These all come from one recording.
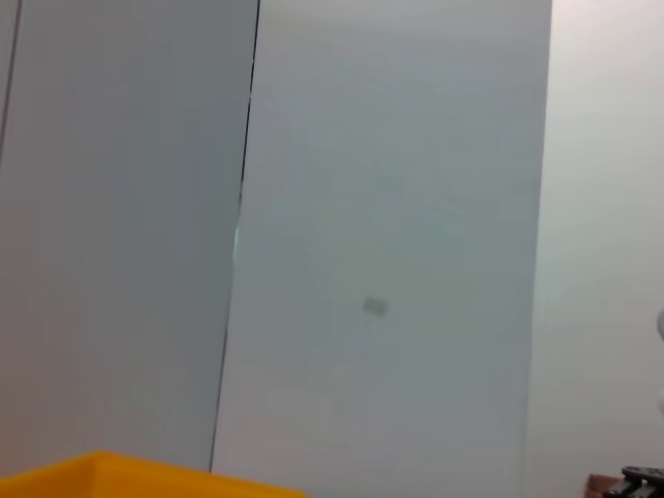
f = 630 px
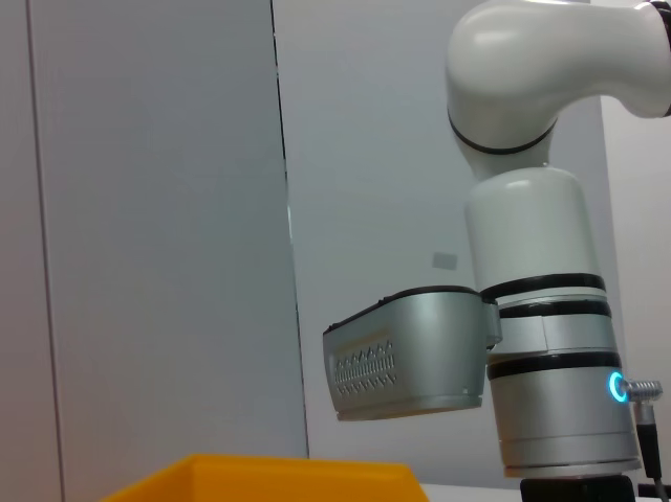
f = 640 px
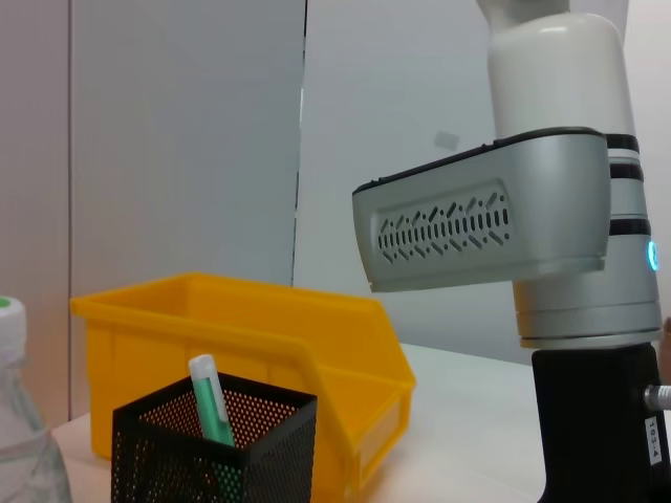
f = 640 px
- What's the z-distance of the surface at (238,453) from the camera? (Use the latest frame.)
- It's 0.9ft away.
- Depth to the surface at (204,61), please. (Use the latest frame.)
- I'd say 2.2ft.
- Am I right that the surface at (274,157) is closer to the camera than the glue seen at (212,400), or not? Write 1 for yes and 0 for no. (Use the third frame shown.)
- 0
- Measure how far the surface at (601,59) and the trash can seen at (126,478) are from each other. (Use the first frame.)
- About 6.9ft, straight-line.
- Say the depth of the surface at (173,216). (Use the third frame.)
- Roughly 2.1ft.
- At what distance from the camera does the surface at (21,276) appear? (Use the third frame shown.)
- About 1.6ft.
